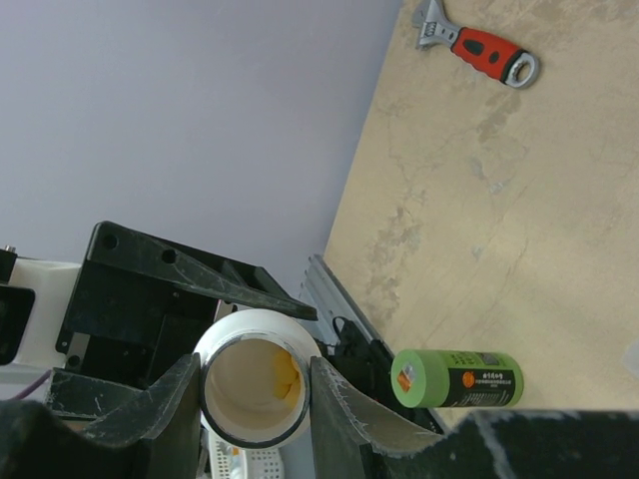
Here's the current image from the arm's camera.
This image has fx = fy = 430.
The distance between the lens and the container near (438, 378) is 36.1 centimeters.
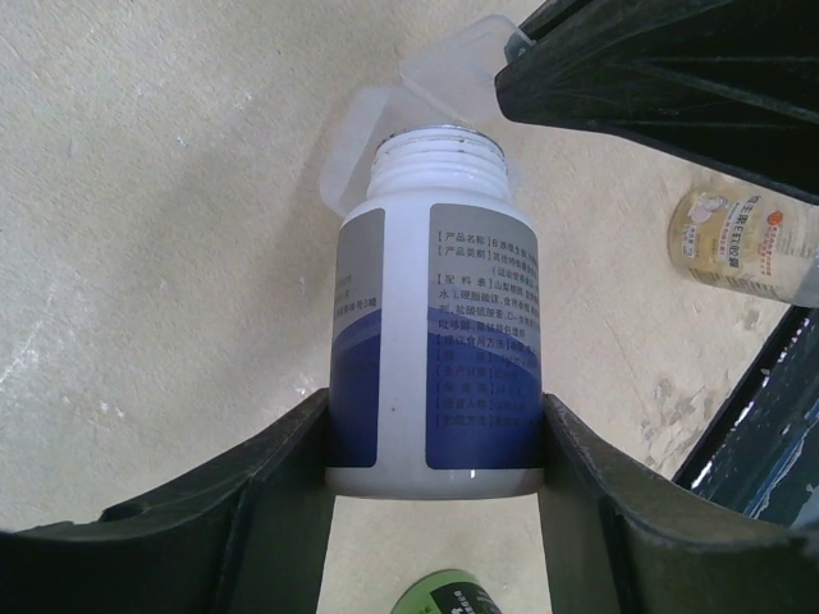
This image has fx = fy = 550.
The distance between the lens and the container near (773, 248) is 22.5 centimeters.
